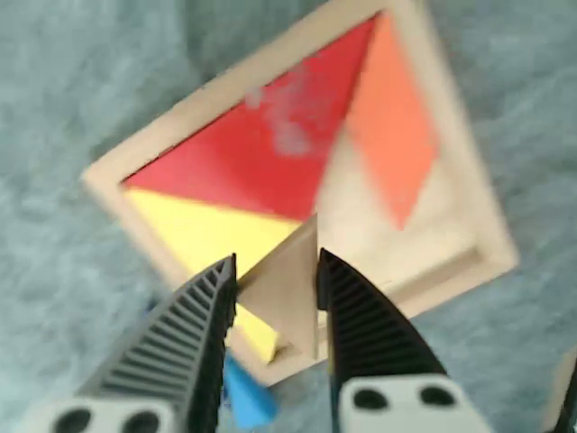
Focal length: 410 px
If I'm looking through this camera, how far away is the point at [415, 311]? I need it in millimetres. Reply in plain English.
The z-distance from the camera to the point at [415, 311] is 173 mm.

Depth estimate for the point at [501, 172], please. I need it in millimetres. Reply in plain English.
From the lens, the point at [501, 172] is about 157 mm away.

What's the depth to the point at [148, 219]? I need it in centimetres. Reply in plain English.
From the viewpoint of this photo, the point at [148, 219] is 15.1 cm away.

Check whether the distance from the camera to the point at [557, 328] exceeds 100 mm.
Yep

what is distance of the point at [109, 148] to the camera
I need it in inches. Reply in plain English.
The range from the camera to the point at [109, 148] is 5.8 in.

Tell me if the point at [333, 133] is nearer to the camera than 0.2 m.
Yep

